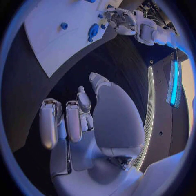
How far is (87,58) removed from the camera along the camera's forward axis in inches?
13.90

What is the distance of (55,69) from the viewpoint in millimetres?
169

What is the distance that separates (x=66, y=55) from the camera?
17.8 cm

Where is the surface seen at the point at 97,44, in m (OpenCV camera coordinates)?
(0.011, -0.351, 0.367)

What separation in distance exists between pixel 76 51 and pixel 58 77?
5.40 inches

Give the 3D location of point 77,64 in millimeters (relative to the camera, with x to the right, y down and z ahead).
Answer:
(-119, -171, 315)

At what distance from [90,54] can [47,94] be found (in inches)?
13.91

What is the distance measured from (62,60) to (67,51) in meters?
0.035

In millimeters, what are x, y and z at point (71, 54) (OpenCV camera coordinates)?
(-111, -154, 198)

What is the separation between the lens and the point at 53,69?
0.163 m

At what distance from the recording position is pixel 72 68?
0.294 meters

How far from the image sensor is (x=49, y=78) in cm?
17.8

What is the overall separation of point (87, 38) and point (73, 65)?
152mm

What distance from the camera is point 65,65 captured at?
23.3 cm

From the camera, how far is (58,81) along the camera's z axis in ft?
0.823

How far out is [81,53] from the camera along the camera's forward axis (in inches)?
11.58

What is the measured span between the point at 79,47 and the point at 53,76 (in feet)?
0.520
